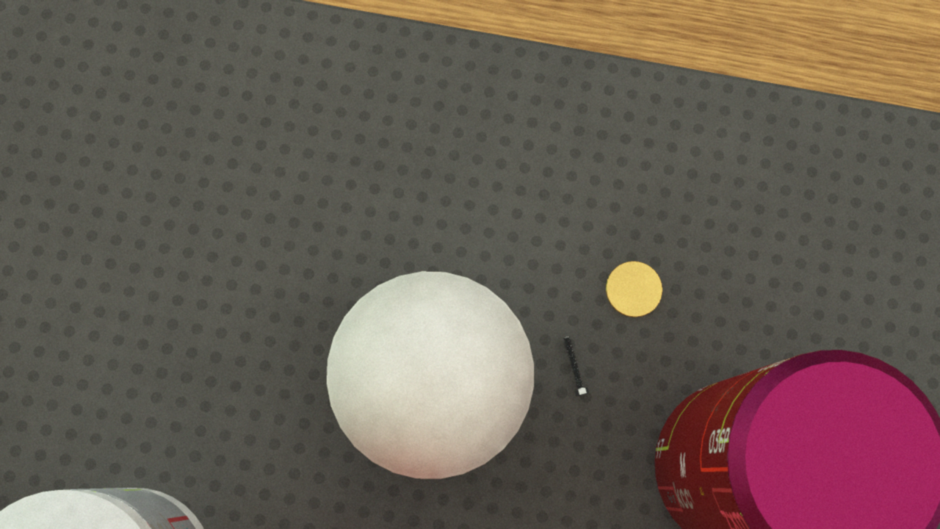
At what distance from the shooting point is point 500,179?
18.88 inches

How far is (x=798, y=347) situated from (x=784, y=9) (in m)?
1.09

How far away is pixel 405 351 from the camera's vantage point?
393 mm

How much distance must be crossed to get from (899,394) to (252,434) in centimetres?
23.8

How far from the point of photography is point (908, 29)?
4.830 feet

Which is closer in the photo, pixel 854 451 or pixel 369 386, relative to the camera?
pixel 854 451

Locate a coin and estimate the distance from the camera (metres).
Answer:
(634, 289), 0.471 metres

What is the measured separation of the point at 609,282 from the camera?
0.47m

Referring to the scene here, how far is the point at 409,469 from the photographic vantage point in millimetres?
408

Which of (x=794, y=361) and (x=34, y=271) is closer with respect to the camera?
(x=794, y=361)

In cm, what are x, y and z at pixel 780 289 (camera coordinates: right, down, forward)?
(12.4, 1.0, 47.6)

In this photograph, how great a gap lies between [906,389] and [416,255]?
19.9cm

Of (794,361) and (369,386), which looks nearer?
(794,361)

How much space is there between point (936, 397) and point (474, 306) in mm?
198

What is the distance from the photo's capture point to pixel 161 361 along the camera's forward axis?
0.46 m

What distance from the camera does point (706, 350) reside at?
0.47 metres

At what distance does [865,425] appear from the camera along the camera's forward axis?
0.34 meters

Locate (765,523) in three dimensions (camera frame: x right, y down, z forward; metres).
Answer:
(0.084, 0.074, 0.339)
